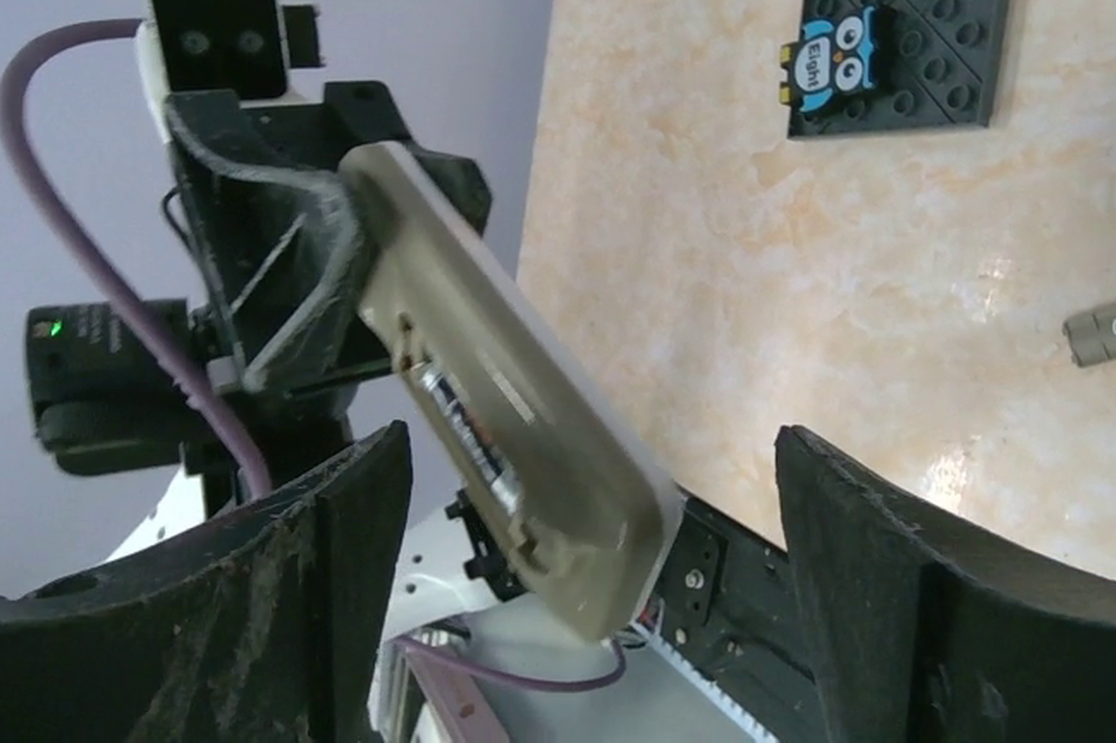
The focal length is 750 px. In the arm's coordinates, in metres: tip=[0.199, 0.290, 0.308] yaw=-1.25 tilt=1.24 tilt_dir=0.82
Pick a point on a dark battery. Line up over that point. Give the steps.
Dark battery: at (458, 413)
Where the gripper would land: (592, 437)
Gap right in the picture: about -0.024 m
Gap up in the picture: about 0.005 m
Picture right, in the arm's axes = (cos(yaw), sin(yaw)) = (cos(-1.25), sin(-1.25)) = (0.315, -0.949)
Picture up, in the arm's axes = (-sin(yaw), cos(yaw)) = (0.949, 0.315)
Move = gap right * picture right + gap up * picture up = -0.024 * (0.315, -0.949) + 0.005 * (0.949, 0.315) = (-0.003, 0.024) m
New position = tip + move = (0.199, 0.290) + (-0.003, 0.024) = (0.196, 0.314) m
Distance to move = sqrt((-0.003)^2 + 0.024^2) = 0.024 m
Lined up to begin with (within 0.02 m)? 0.024 >= 0.02, so no
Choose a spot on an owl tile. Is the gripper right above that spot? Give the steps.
Owl tile: at (834, 62)
Where the gripper would land: (592, 437)
Gap right in the picture: about -0.129 m (as if seen from straight overhead; perspective puts the point's pixel right of the landing spot)
Gap up in the picture: about 0.205 m
Picture right, in the arm's axes = (cos(yaw), sin(yaw)) = (cos(-1.25), sin(-1.25)) = (0.315, -0.949)
Picture up, in the arm's axes = (-sin(yaw), cos(yaw)) = (0.949, 0.315)
Move = gap right * picture right + gap up * picture up = -0.129 * (0.315, -0.949) + 0.205 * (0.949, 0.315) = (0.154, 0.187) m
New position = tip + move = (0.199, 0.290) + (0.154, 0.187) = (0.353, 0.477) m
Distance to move = sqrt(0.154^2 + 0.187^2) = 0.242 m
Lined up (within 0.02 m)? 0.242 >= 0.02, so no
